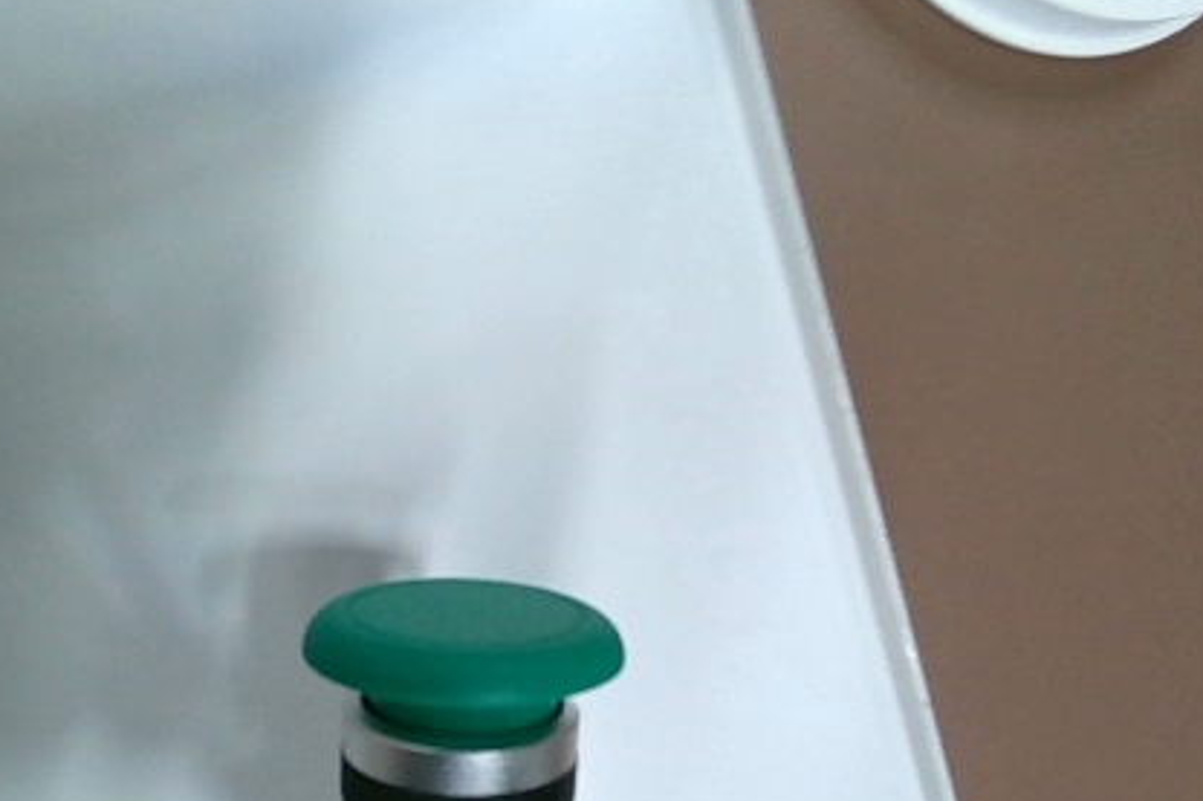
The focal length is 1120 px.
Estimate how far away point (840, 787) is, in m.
0.243
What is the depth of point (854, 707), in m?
0.245
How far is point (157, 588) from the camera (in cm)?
20.0
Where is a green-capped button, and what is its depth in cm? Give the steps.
Position in the image: (464, 663)
Edge pixels: (310, 662), (620, 662)
Span in the image = 620 - 310 = 310 px
Real span ≈ 3.7 cm
Depth = focal length * real span / span in the image = 1120 * 3.7 / 310 = 13.4 cm
